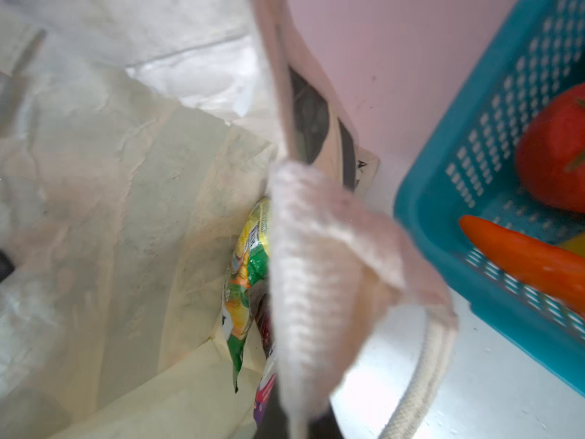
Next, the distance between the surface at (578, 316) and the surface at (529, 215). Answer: It's about 8.8 centimeters.
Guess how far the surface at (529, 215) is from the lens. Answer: Roughly 18.5 centimeters.
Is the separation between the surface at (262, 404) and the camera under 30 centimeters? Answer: Yep
